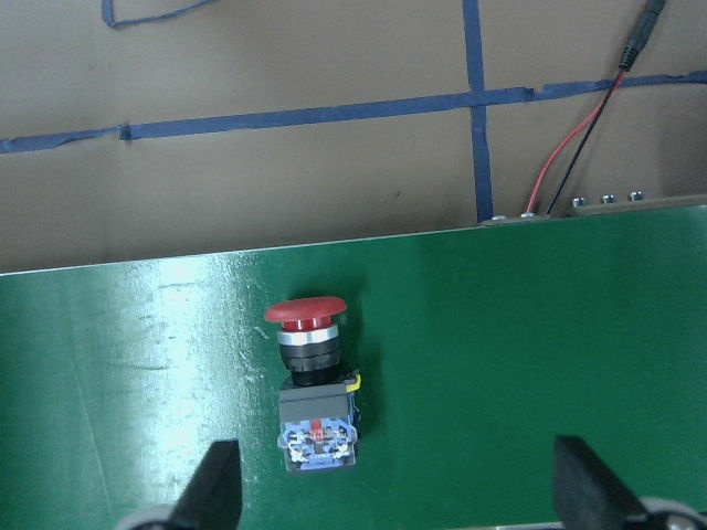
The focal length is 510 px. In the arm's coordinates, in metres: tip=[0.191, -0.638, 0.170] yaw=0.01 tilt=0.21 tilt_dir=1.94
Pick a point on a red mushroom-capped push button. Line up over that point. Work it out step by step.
Red mushroom-capped push button: at (303, 314)
Where the gripper would land: (395, 394)
Offset right in the picture ≈ -0.044 m
Offset up in the picture ≈ 0.041 m
Picture right, in the arm's axes = (cos(yaw), sin(yaw)) = (cos(0.01), sin(0.01)) = (1.000, 0.010)
Picture up, in the arm's axes = (-sin(yaw), cos(yaw)) = (-0.010, 1.000)
Move = offset right * picture right + offset up * picture up = -0.044 * (1.000, 0.010) + 0.041 * (-0.010, 1.000) = (-0.044, 0.041) m
Goal = tip + move = (0.191, -0.638) + (-0.044, 0.041) = (0.147, -0.597) m
Distance to move = sqrt((-0.044)^2 + 0.041^2) = 0.060 m
Lined up before the move (within 0.02 m)? 0.060 >= 0.02, so no
